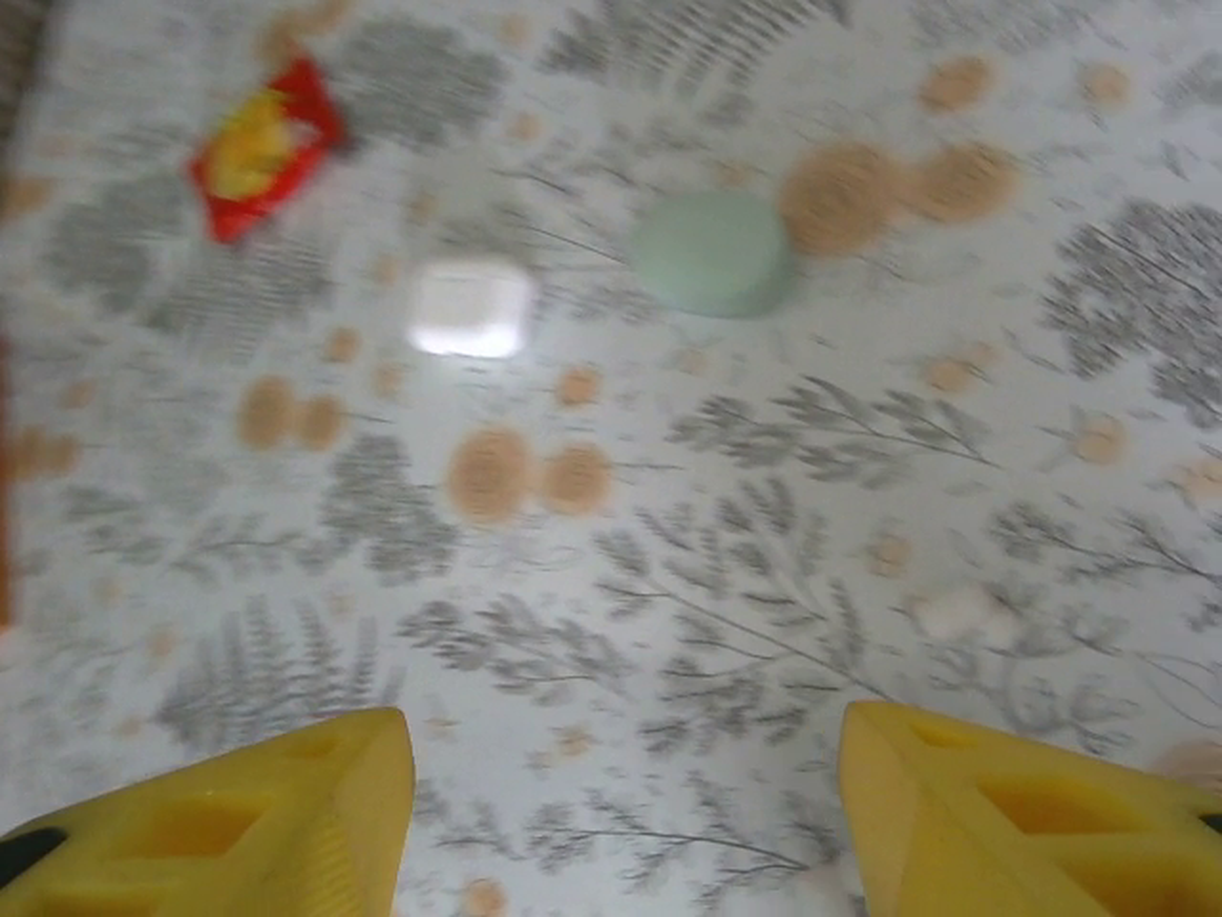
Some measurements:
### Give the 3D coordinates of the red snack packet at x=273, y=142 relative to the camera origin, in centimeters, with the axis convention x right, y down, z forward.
(-18.4, -17.0, 39.8)

